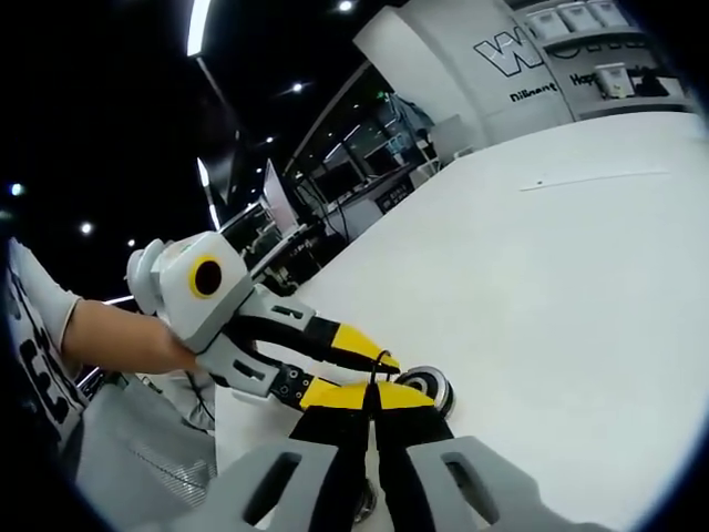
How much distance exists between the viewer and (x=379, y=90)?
2.76m

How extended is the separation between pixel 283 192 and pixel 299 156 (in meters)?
4.85

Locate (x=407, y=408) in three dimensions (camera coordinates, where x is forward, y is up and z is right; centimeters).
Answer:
(7.9, -5.2, 1.6)

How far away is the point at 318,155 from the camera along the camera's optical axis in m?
4.43

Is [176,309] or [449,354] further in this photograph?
[449,354]

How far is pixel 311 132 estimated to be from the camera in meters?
4.02

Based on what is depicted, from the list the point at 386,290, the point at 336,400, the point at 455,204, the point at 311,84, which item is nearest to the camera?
the point at 336,400

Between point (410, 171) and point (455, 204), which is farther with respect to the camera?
point (410, 171)

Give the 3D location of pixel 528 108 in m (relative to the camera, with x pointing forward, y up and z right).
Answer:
(0.658, 0.739, 0.734)

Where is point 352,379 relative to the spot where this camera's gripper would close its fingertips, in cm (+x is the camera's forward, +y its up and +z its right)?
(7.1, -3.5, -1.5)

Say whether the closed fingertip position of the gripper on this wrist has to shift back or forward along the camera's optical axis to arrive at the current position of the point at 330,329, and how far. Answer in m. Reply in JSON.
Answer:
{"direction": "forward", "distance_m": 0.031}

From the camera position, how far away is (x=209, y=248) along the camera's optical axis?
0.424ft

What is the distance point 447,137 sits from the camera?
1919mm

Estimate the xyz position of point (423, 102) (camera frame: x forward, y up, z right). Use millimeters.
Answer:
(1904, 1756, 602)

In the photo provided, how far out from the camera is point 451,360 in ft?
0.50

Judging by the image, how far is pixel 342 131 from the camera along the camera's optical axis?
3.73 meters

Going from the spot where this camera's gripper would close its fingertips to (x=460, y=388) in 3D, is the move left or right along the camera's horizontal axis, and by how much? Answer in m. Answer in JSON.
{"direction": "right", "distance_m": 0.057}

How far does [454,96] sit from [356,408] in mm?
2512

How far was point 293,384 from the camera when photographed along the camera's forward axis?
122mm

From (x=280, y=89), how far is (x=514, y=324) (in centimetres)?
405.5

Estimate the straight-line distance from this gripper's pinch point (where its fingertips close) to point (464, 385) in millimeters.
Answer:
61

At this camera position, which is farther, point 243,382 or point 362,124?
point 362,124

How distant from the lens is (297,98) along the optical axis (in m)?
3.00

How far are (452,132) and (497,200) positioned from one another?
80.62 inches

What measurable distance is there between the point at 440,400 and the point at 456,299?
0.11 metres

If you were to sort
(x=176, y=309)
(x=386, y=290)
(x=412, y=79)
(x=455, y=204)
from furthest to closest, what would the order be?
(x=412, y=79) → (x=455, y=204) → (x=386, y=290) → (x=176, y=309)

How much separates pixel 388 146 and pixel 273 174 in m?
2.20
